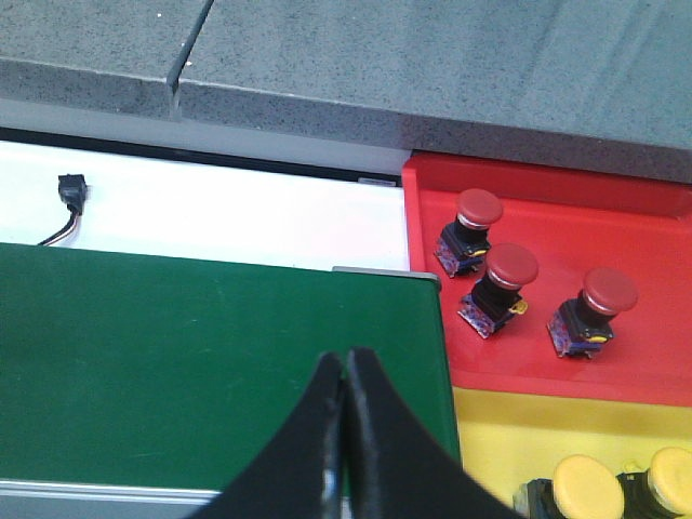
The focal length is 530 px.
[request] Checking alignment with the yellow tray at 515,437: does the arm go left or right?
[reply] right
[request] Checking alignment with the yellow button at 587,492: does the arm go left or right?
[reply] right
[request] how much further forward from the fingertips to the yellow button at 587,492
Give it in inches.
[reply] 5 inches
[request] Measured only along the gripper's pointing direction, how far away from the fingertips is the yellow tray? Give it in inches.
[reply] 8 inches
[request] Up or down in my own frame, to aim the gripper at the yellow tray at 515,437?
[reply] down
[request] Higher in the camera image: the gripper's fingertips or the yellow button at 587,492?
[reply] the gripper's fingertips
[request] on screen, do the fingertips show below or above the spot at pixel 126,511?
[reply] above
